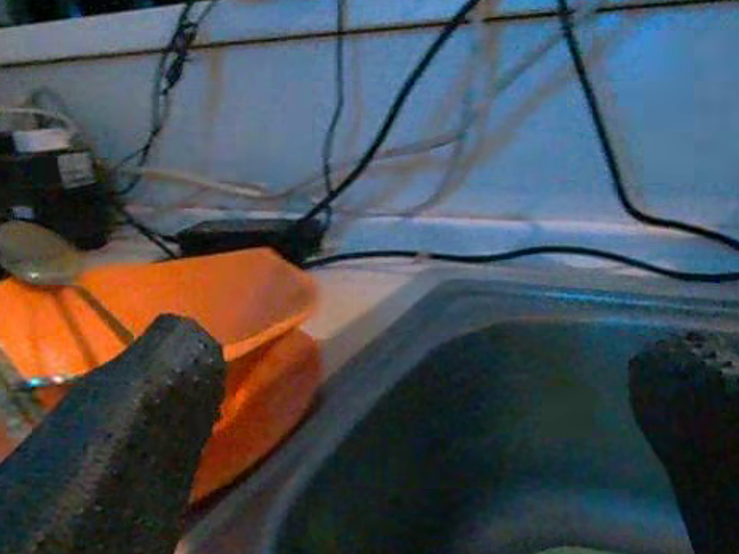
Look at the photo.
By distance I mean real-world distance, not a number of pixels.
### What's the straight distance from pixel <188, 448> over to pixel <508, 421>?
Approx. 0.387 metres.

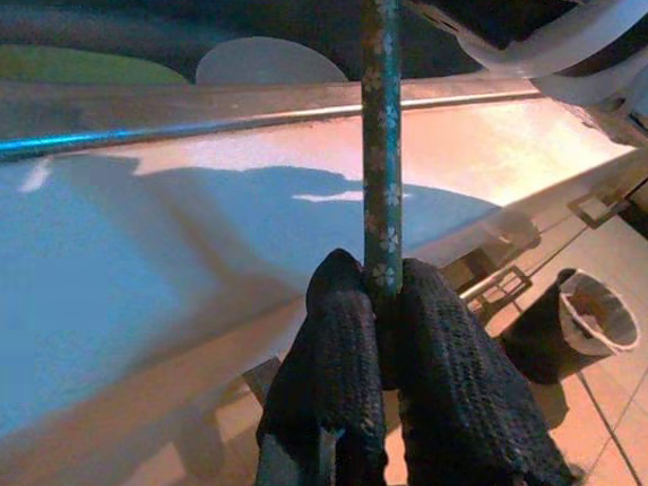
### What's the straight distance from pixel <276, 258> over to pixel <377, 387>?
Approx. 0.076 metres.

